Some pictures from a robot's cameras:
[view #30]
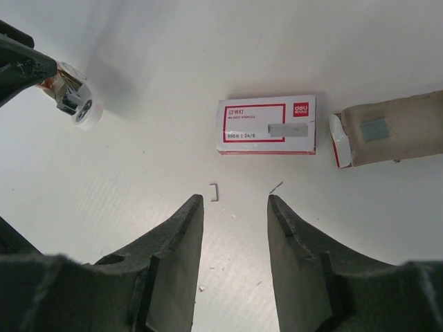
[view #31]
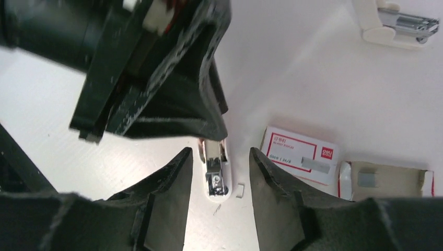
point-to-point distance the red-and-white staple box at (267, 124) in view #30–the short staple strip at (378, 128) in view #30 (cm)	7.1
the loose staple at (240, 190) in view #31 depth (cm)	21.9
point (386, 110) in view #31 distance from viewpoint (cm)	21.6
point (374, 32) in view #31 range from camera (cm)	20.7
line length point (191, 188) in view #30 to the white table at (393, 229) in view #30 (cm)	14.4
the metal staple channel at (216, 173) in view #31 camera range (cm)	21.6
